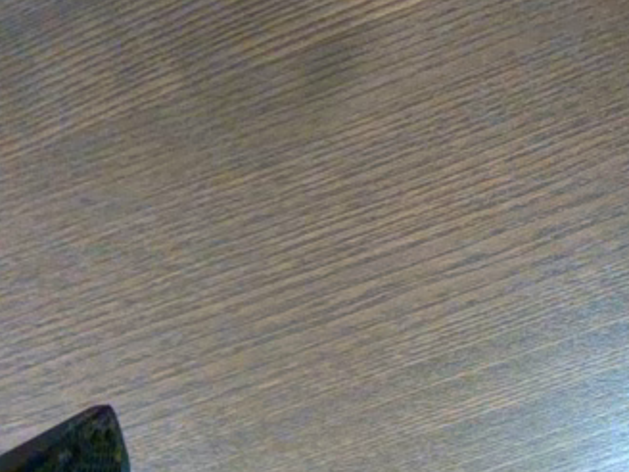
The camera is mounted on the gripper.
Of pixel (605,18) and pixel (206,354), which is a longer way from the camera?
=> Pixel (206,354).
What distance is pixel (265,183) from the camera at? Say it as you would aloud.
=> Twenty-two centimetres.
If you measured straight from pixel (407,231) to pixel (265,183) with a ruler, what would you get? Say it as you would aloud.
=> Five centimetres.
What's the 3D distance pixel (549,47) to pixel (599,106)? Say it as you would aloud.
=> Three centimetres.
